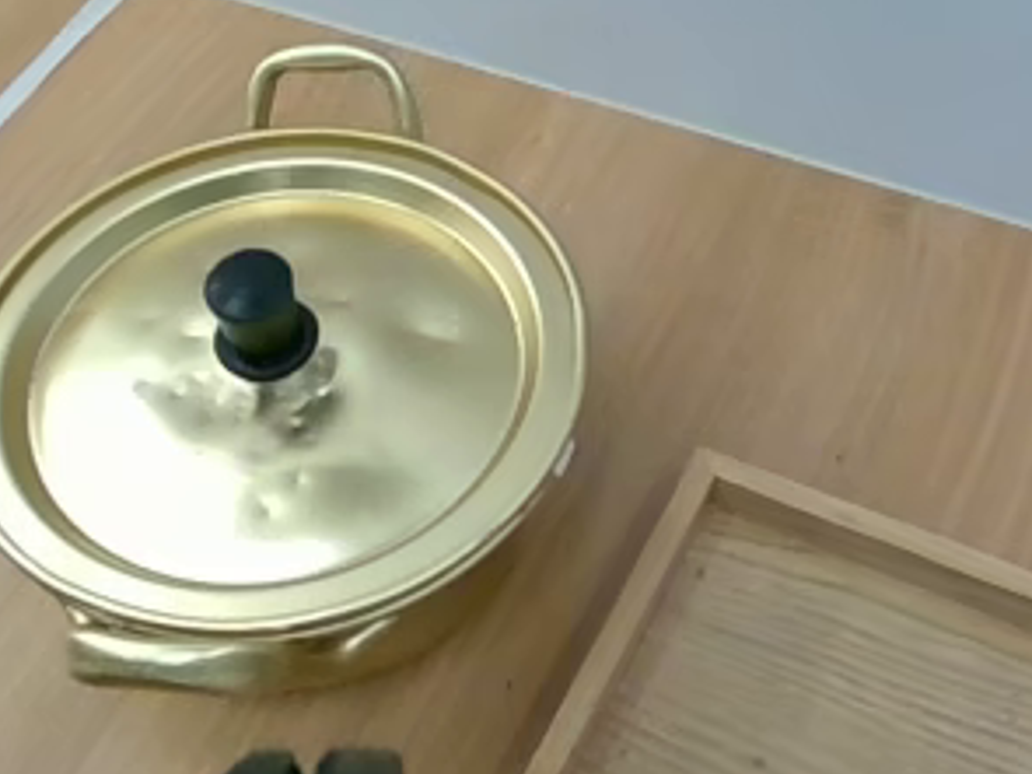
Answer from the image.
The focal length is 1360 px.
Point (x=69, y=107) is 0.0 cm above the table.
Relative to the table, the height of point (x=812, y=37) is 5.4 cm.
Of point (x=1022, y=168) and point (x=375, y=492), point (x=375, y=492) is higher.
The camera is 35.0 cm above the table.
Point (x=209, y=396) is 7.3 cm above the table.
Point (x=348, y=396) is 7.2 cm above the table.
